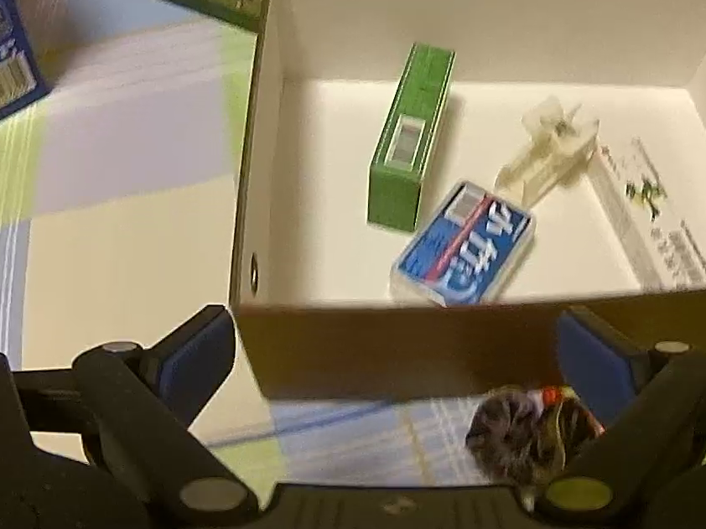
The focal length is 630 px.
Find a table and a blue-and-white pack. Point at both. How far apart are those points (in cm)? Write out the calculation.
Table: pixel (20, 220), depth ≈ 37.1 cm
Blue-and-white pack: pixel (464, 254), depth ≈ 35.0 cm
Difference across the image ≈ 29.4 cm
Depth difference = 37.1 − 35.0 = 2.1 cm
Straight-line distance = √(difference across the image² + depth difference²) = √(29.4² + 2.1²) = 29.5 cm
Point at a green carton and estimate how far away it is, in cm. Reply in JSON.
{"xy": [414, 137], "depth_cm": 36.4}
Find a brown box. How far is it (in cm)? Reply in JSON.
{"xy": [481, 346], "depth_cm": 26.3}
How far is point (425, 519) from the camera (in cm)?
5.8
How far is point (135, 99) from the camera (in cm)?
44.0
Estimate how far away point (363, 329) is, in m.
0.241
